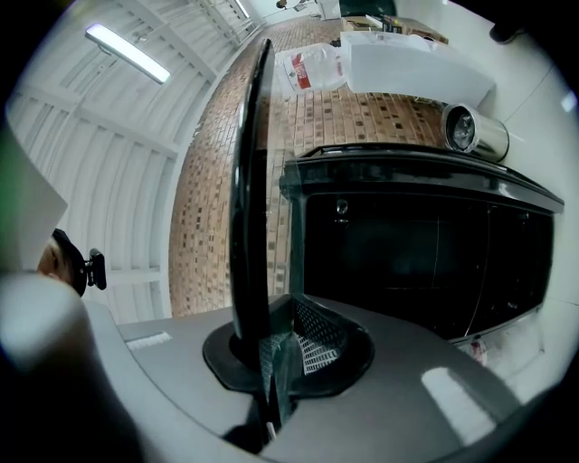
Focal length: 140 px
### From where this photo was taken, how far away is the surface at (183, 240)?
103.2 cm

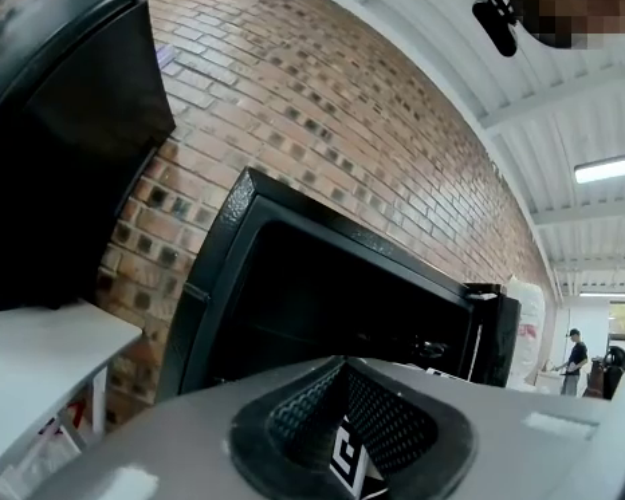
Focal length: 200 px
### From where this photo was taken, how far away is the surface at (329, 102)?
66.6 cm

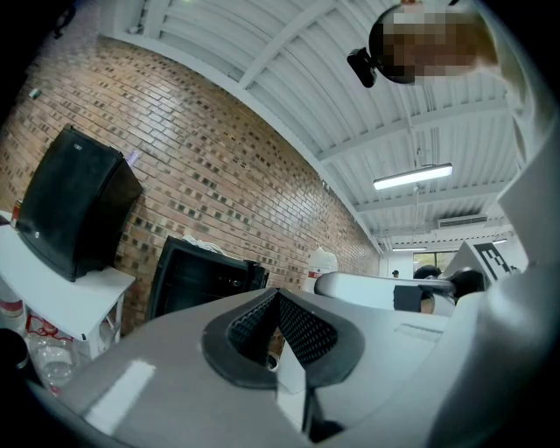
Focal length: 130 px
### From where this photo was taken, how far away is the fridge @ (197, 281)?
64.9 cm

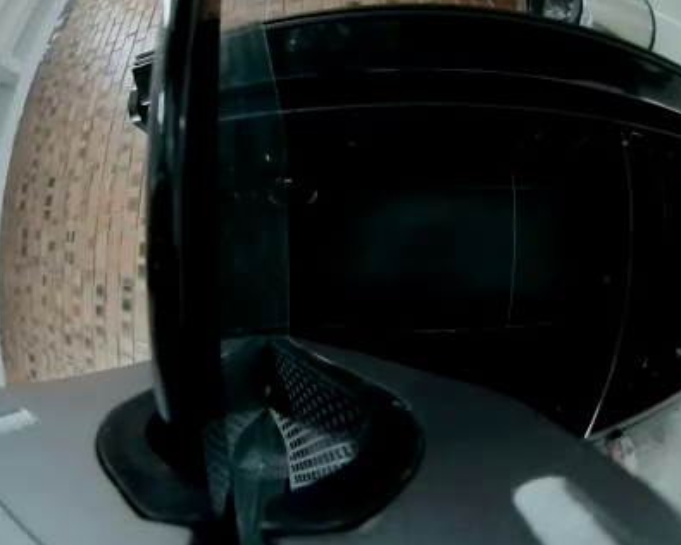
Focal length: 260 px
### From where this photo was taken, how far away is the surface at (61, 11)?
45.2 cm

